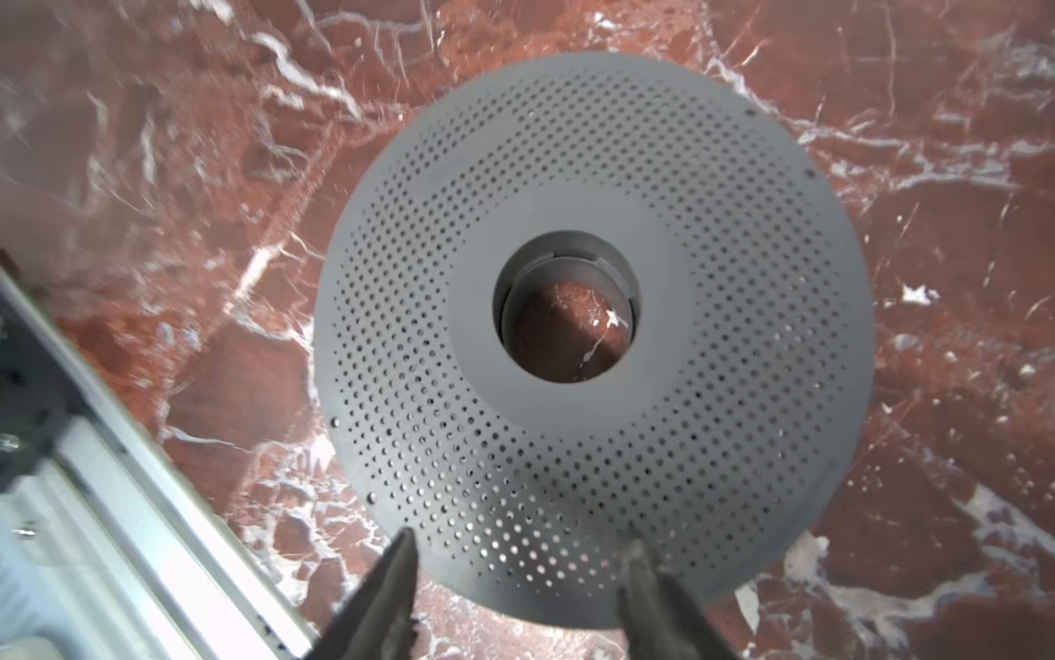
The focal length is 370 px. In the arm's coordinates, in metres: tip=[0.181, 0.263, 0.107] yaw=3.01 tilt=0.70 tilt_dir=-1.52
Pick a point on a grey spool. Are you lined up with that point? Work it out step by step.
Grey spool: pixel (698, 450)
Going straight down, the gripper lands at: (524, 514)
Error right in the image: about 0.057 m
Error up in the image: about 0.020 m
Image right, in the arm's axes = (cos(yaw), sin(yaw)) = (cos(3.01), sin(3.01)) = (-0.991, 0.131)
Image up, in the arm's axes = (-sin(yaw), cos(yaw)) = (-0.131, -0.991)
Move = error right * image right + error up * image up = 0.057 * (-0.991, 0.131) + 0.020 * (-0.131, -0.991) = (-0.059, -0.012) m
Goal = tip + move = (0.181, 0.263) + (-0.059, -0.012) = (0.122, 0.251) m
Distance to move = sqrt((-0.059)^2 + (-0.012)^2) = 0.060 m
Lined up (within 0.02 m)? 0.060 >= 0.02, so no
